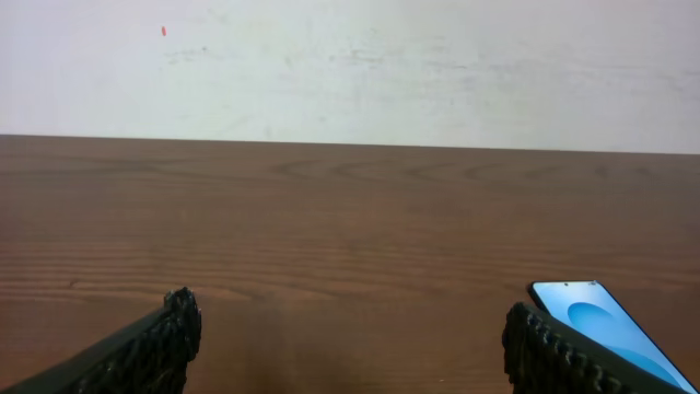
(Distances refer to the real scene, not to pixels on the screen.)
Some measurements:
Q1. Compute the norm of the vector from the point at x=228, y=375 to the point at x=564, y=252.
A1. 14.5 inches

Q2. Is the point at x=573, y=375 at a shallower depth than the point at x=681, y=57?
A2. Yes.

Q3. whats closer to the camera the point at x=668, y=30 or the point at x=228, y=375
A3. The point at x=228, y=375 is the nearer one.

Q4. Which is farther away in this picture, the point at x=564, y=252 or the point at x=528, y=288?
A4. The point at x=564, y=252, by depth.

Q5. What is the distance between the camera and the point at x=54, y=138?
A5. 21.9 inches.

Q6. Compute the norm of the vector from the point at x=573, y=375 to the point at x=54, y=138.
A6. Around 28.4 inches, point to point.

